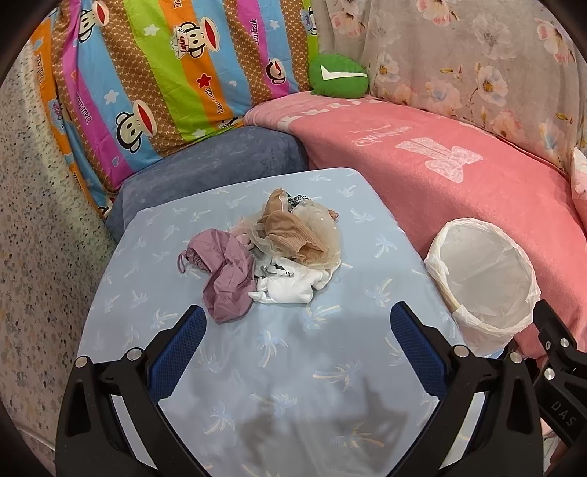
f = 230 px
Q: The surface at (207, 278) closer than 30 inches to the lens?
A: yes
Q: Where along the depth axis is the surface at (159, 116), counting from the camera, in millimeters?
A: The range from the camera to the surface at (159, 116) is 721 millimeters.
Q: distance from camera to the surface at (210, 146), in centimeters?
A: In this image, the depth of the surface at (210, 146) is roughly 88.3 centimeters.
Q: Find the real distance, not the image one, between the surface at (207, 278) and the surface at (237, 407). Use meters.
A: The vector from the surface at (207, 278) to the surface at (237, 407) has a length of 0.218 meters.
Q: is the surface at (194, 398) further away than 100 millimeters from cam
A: yes
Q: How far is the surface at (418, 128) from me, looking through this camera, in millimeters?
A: The distance from the camera to the surface at (418, 128) is 667 millimeters.
